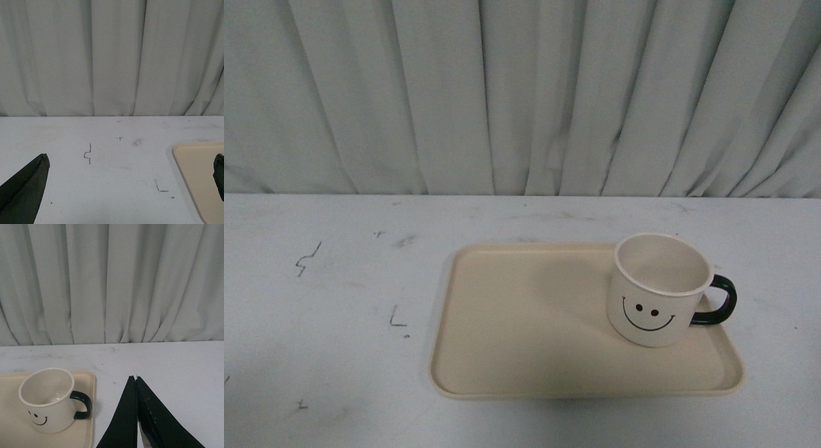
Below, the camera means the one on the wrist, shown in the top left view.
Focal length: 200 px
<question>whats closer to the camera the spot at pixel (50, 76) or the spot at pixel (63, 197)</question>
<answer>the spot at pixel (63, 197)</answer>
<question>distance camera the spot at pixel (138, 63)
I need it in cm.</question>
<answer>roughly 50.9 centimeters</answer>
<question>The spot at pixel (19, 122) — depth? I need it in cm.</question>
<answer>roughly 58.8 centimeters</answer>
